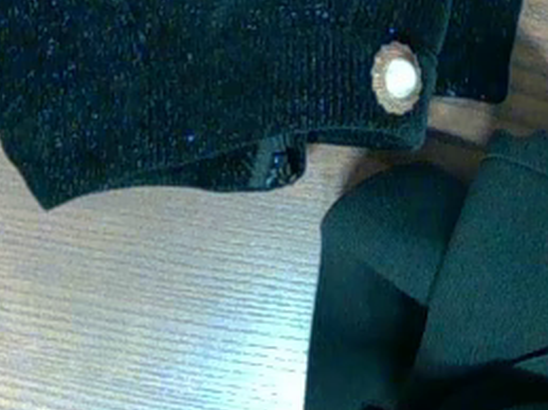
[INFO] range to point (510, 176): 25.3 centimeters
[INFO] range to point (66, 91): 27.9 centimeters
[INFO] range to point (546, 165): 25.1 centimeters
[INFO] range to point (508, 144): 25.3 centimeters
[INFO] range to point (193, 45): 26.0 centimeters
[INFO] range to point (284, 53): 23.5 centimeters
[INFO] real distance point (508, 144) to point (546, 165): 1.7 centimeters
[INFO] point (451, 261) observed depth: 25.8 centimeters
